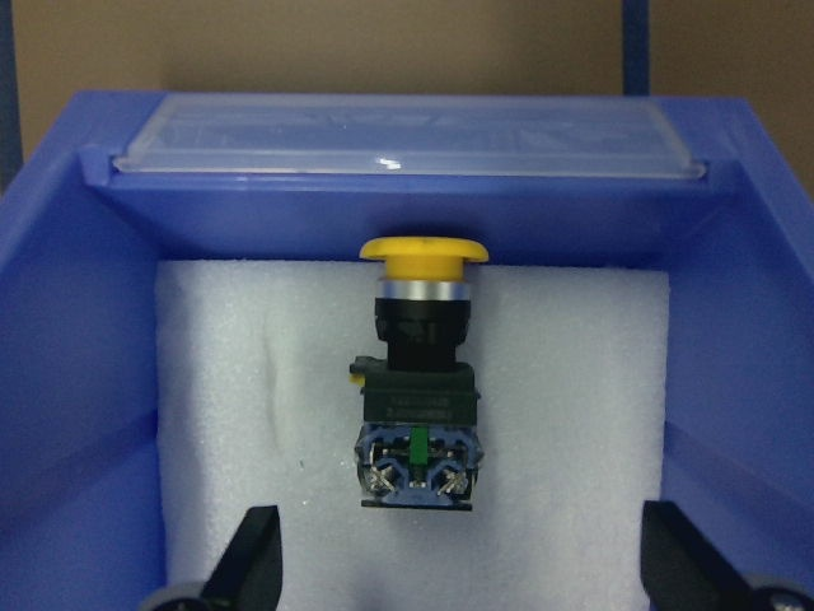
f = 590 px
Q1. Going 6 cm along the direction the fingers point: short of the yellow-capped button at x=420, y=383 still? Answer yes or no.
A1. no

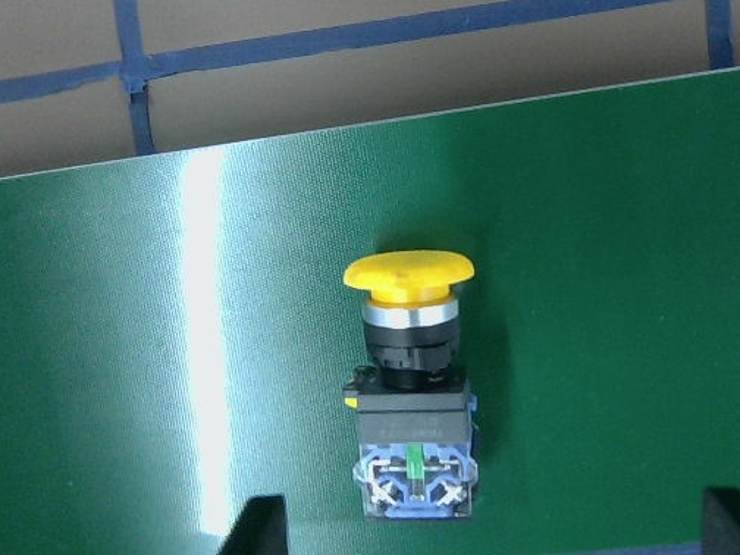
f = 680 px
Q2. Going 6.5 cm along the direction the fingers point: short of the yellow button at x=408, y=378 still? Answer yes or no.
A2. no

